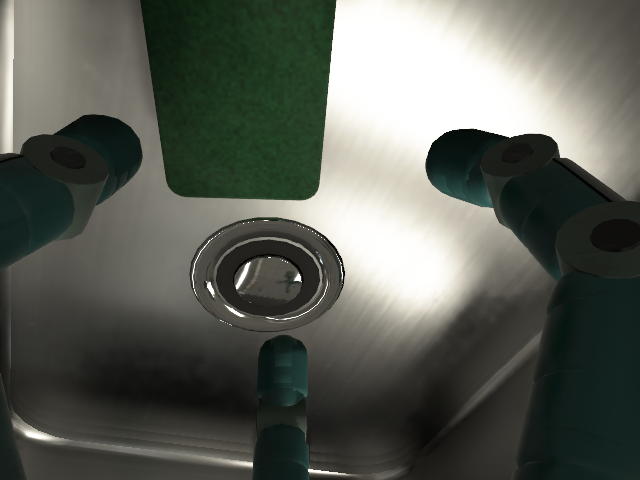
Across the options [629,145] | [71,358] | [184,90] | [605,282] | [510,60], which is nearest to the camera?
[605,282]

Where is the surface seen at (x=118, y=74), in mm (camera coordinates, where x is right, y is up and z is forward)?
(-86, 70, 190)

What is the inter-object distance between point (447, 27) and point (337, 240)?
119 mm

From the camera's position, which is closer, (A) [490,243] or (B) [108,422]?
(A) [490,243]

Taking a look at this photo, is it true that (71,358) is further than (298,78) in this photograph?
Yes

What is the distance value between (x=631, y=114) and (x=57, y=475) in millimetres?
443

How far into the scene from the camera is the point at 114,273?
0.255 metres

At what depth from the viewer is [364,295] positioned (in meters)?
0.281

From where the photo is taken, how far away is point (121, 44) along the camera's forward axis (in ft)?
0.600

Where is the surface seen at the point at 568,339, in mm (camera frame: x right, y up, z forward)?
(35, -14, 62)

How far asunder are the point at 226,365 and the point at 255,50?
223 mm

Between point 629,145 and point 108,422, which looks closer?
point 629,145

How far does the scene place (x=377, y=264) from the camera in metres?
0.266

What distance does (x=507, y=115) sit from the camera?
21.5cm

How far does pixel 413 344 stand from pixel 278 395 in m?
0.184

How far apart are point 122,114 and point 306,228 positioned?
0.105 meters

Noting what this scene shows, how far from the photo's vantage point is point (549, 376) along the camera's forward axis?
0.200 feet

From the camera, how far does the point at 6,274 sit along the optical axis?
24.9 centimetres

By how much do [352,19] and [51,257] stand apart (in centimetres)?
19.9

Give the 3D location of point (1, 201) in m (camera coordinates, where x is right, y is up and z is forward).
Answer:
(-0.053, 0.006, 0.074)

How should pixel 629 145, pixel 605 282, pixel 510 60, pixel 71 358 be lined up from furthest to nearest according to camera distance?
pixel 71 358 > pixel 629 145 > pixel 510 60 > pixel 605 282

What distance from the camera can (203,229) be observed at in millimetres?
242

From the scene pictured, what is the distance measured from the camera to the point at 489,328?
31.0 centimetres
